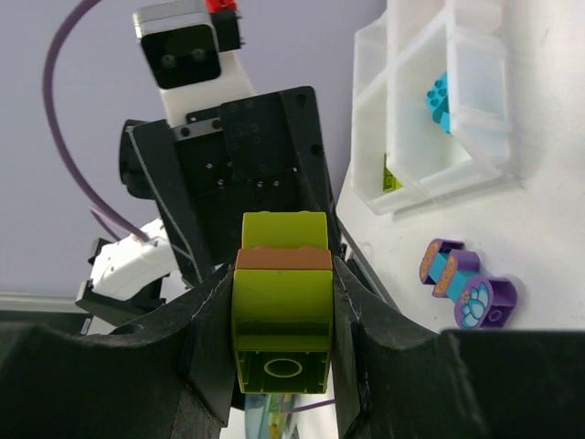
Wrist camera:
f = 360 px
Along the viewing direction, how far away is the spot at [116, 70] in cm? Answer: Close to 65 cm.
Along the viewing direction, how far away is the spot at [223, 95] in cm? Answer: Close to 23 cm.
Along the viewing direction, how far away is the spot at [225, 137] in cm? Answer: Close to 22 cm.
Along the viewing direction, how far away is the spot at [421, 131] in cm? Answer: Close to 47 cm.
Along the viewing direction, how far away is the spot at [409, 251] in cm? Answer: Close to 53 cm.
